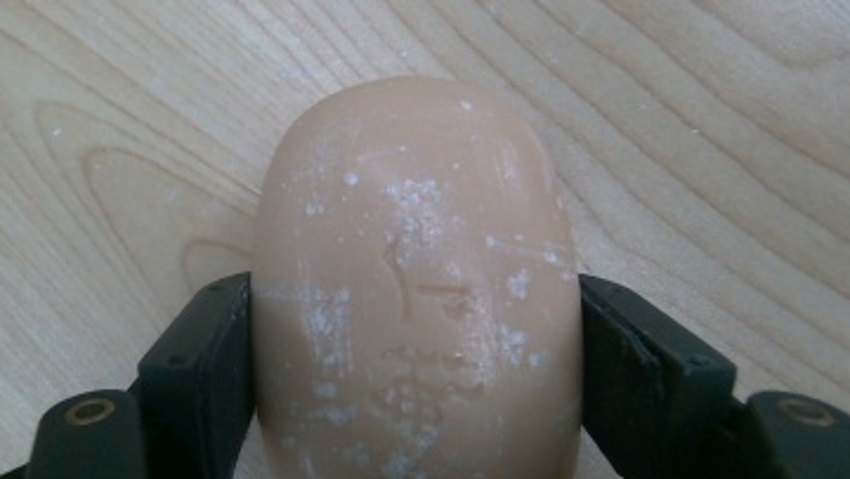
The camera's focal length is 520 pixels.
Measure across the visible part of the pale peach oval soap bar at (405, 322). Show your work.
Real size ≈ 4.9 cm
Edge pixels: (253, 322), (579, 322)
Size in the image = 579 - 253 = 326 px
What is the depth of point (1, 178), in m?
0.110
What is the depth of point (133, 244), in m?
0.109
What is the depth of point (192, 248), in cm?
10.9
